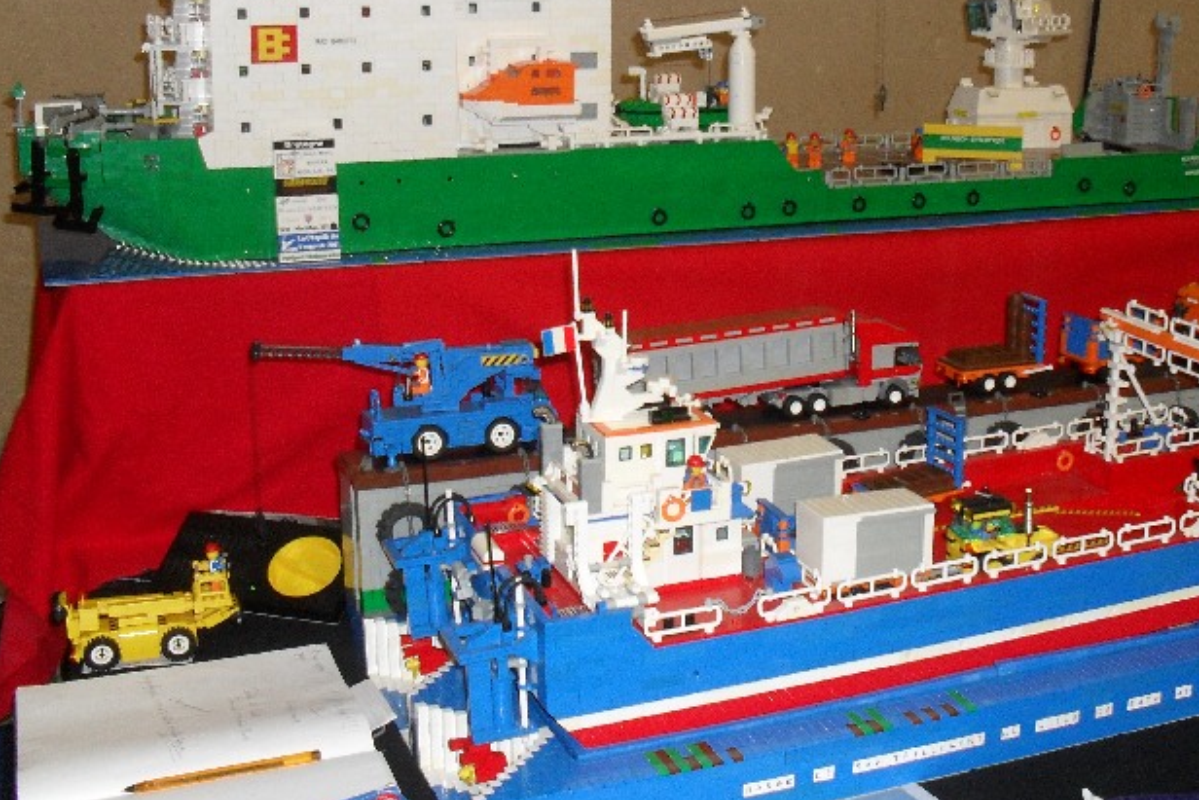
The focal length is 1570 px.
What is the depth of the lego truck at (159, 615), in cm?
134.5
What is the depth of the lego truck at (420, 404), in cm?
134.2
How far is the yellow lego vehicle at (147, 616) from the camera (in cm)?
134.5
